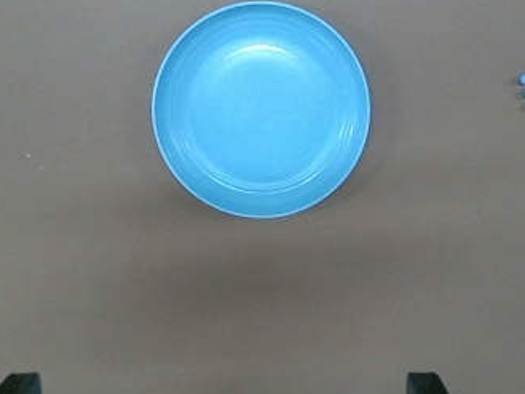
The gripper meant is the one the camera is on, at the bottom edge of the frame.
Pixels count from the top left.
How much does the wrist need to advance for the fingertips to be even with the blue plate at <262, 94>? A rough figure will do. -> 42 cm.
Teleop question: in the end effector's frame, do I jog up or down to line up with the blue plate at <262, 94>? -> Up.
